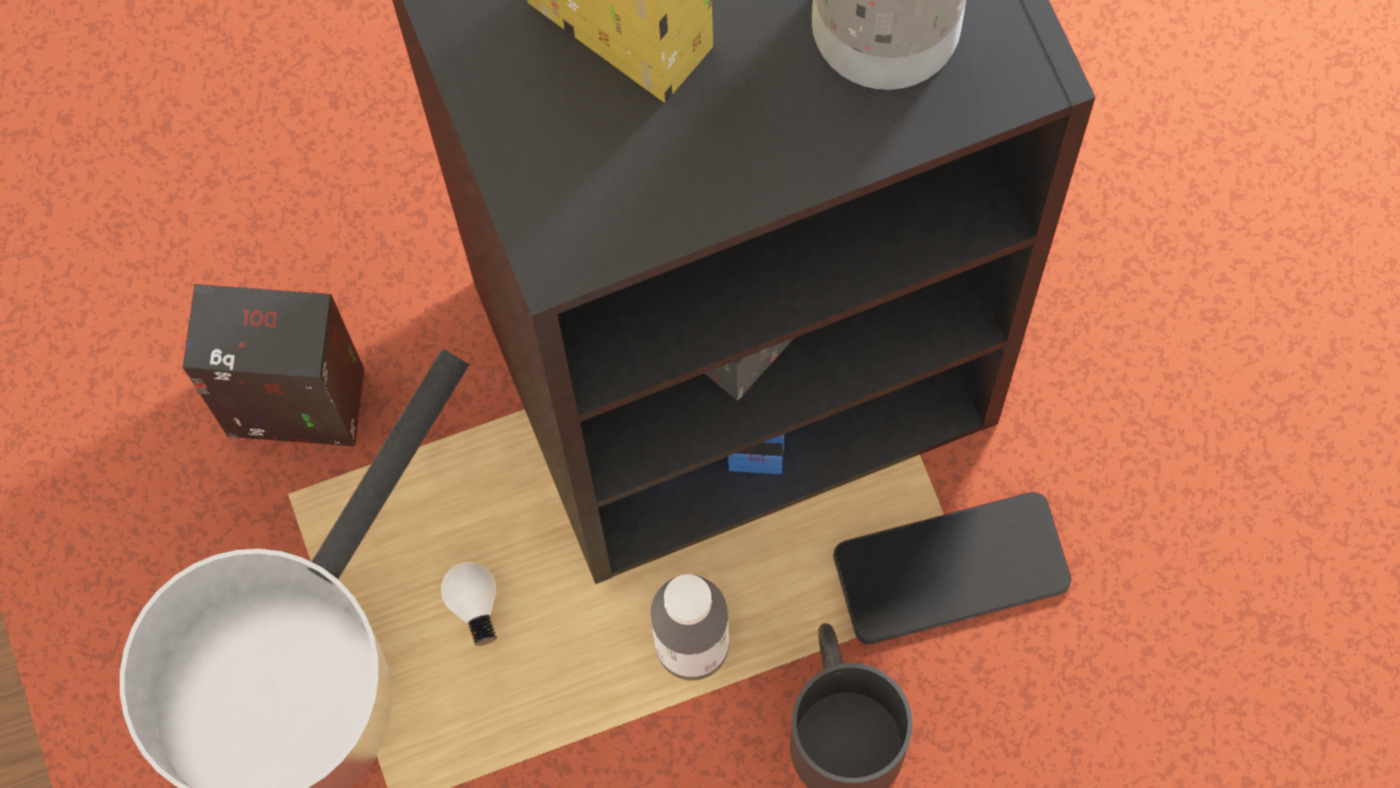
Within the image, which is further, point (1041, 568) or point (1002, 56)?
point (1041, 568)

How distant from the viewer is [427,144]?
2.080 meters

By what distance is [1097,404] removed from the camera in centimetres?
201.5

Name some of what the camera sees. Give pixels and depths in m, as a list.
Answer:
- mug (849, 724): 1.949 m
- pot (273, 648): 1.969 m

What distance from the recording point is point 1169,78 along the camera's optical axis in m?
2.085

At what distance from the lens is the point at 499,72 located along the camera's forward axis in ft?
4.751

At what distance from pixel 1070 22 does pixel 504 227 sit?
0.793m

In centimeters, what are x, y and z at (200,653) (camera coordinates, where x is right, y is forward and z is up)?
(-34.4, 196.9, -17.9)

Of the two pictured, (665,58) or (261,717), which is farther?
(261,717)

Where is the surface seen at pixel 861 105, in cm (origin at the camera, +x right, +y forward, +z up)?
(8.1, 143.9, 14.5)

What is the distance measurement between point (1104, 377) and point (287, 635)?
60.0cm

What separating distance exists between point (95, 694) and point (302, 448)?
0.222 m

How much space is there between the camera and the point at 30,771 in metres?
2.590

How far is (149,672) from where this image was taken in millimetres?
1936

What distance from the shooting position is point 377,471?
189.6 cm

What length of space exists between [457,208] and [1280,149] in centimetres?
63.2

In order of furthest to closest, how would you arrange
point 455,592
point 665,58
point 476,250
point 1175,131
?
point 1175,131, point 455,592, point 476,250, point 665,58

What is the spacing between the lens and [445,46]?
4.764ft
